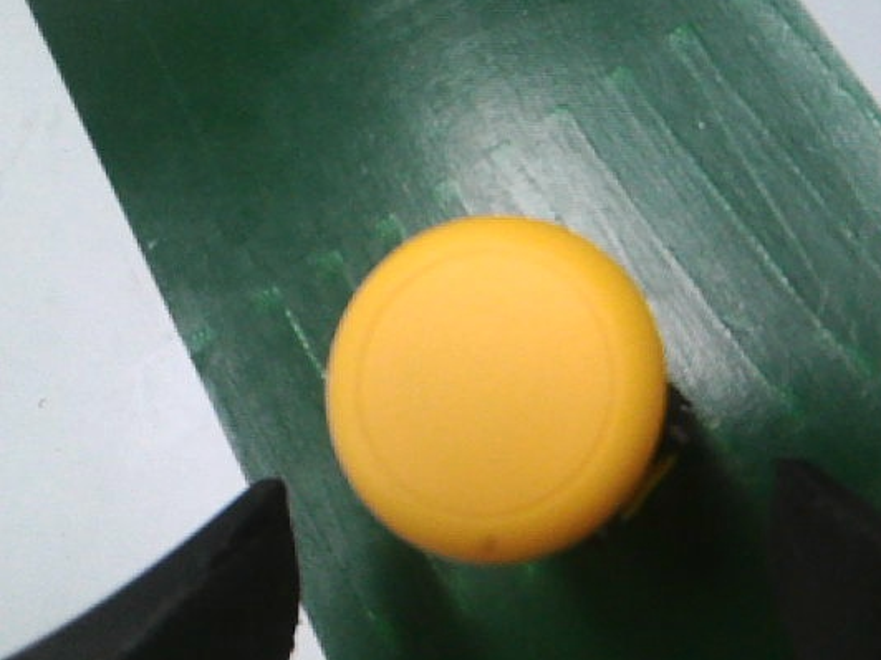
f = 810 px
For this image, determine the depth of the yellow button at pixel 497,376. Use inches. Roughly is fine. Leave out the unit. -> 4
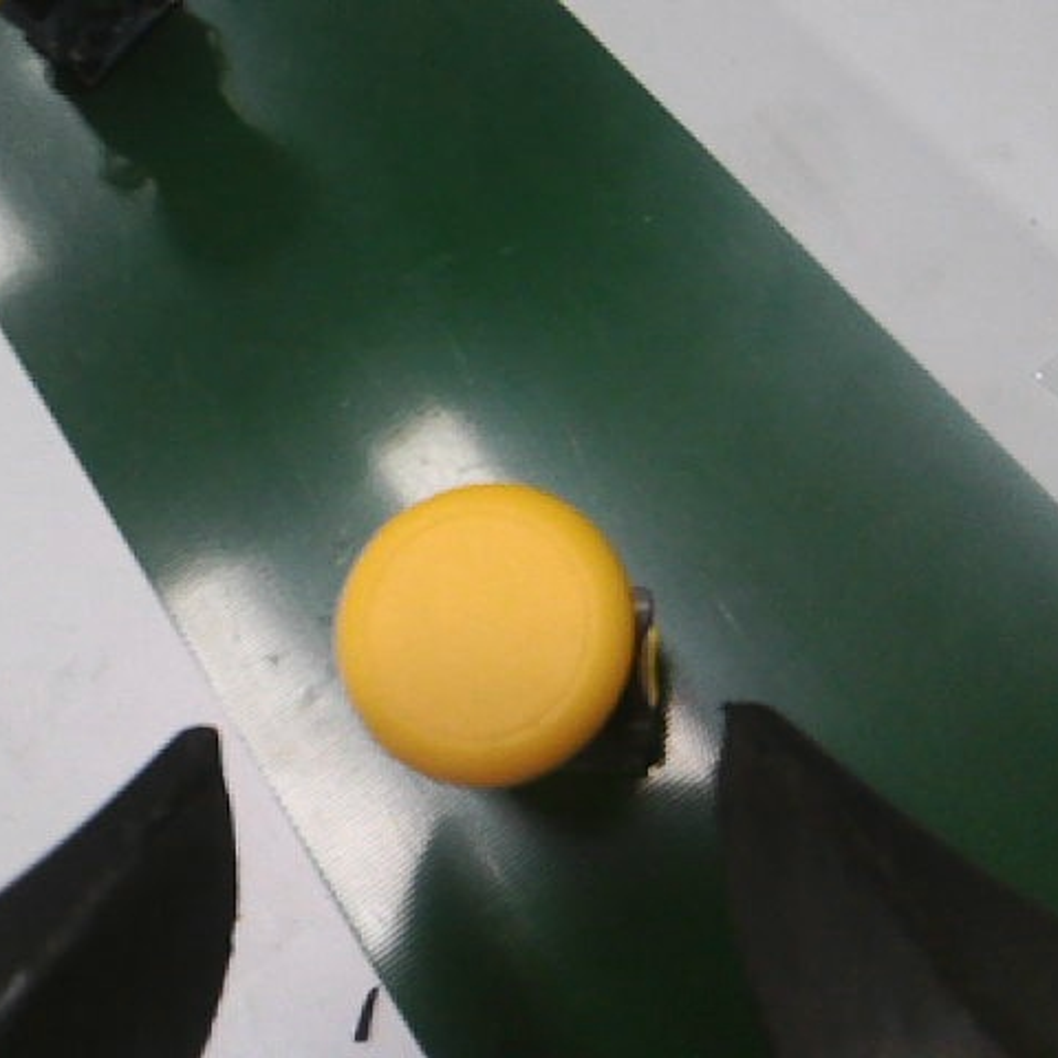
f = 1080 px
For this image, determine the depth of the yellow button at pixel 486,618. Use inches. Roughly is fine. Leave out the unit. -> 5
